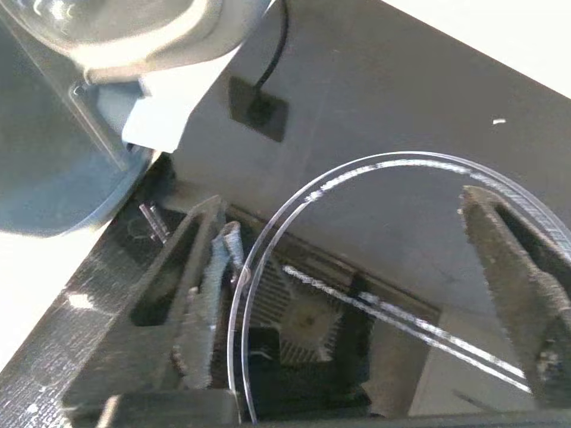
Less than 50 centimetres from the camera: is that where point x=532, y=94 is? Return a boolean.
true

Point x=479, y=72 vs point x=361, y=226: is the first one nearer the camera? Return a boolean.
false

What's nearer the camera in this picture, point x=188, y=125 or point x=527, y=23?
point x=188, y=125

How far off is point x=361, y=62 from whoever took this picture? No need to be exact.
20 centimetres

